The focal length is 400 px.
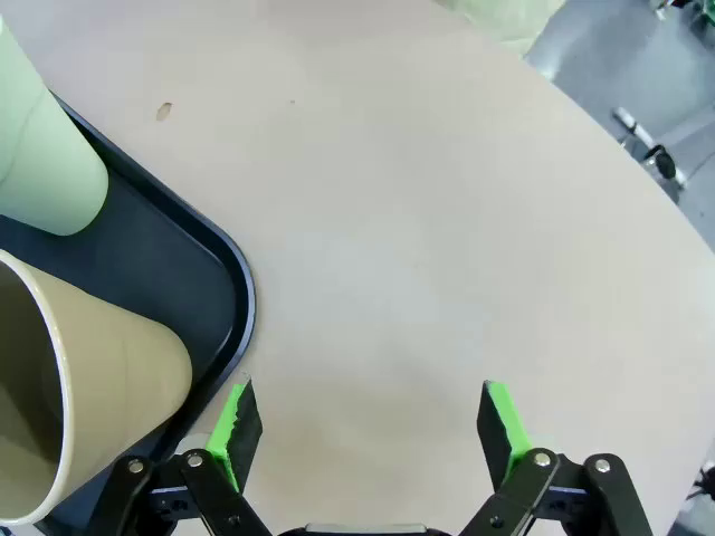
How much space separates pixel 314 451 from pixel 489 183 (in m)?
0.220

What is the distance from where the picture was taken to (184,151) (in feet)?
0.839

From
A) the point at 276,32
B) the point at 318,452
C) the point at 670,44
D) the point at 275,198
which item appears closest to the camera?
the point at 318,452

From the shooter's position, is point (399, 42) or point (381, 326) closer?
point (381, 326)

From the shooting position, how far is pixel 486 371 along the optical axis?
0.258 meters

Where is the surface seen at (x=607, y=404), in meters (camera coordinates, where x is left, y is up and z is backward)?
(-0.194, -0.098, -0.266)

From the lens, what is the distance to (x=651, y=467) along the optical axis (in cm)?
26.4

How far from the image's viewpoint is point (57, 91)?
25.0 cm

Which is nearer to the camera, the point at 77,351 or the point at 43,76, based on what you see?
the point at 77,351

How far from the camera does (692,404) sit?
278mm

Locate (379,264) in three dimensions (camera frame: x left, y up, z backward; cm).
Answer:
(-1.2, 1.0, -26.0)

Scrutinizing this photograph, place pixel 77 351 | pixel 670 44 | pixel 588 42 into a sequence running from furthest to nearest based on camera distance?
pixel 670 44, pixel 588 42, pixel 77 351

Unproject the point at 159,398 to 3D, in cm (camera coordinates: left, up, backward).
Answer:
(9.2, -5.4, -16.4)

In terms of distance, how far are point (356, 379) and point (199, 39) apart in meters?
0.288

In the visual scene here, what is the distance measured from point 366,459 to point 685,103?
191.2cm

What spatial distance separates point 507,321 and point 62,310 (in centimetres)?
25.4

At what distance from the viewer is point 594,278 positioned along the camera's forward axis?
0.280 metres

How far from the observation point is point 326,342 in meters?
0.248

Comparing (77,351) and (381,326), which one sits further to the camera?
(381,326)

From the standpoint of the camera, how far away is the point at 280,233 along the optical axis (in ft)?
0.837

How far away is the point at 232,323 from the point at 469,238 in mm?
166

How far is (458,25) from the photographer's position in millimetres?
304

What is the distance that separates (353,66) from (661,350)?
0.351 m
